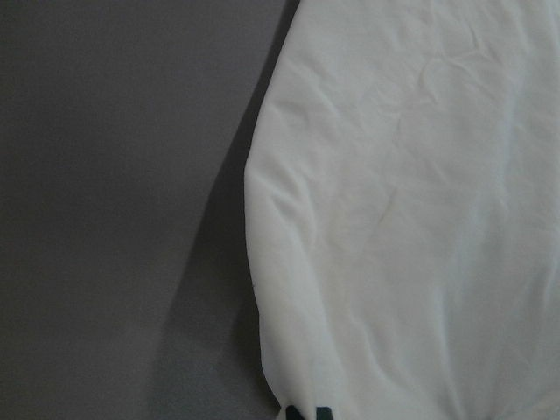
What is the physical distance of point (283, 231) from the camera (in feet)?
0.624

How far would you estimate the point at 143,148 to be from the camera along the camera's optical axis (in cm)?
17.9

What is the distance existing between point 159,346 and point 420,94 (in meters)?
0.190

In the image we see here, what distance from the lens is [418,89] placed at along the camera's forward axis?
23.0 cm

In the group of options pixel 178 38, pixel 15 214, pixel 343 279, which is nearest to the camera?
pixel 15 214

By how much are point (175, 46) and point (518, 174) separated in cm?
21.6

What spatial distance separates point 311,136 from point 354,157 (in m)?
0.027

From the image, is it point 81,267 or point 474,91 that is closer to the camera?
point 81,267

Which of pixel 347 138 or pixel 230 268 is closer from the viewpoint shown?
pixel 230 268

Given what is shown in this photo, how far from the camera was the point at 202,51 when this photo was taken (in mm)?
189

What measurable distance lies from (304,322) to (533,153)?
19.8cm

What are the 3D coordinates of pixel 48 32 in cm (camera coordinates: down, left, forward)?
(-7.3, 9.5, 16.5)

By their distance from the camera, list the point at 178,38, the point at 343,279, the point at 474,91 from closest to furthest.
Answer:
the point at 178,38
the point at 343,279
the point at 474,91

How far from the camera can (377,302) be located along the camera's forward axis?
0.219 metres

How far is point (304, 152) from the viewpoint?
204 mm

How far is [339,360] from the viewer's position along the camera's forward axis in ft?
0.687

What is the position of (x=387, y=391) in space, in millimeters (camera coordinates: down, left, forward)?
(97, -58, 220)

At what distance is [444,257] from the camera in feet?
0.773

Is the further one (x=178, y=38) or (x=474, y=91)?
(x=474, y=91)

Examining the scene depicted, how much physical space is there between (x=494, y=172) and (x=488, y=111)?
38 millimetres

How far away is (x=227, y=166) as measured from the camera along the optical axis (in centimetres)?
19.3

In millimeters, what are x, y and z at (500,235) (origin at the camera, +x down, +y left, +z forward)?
(14, -136, 251)

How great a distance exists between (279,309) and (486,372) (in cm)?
16.4
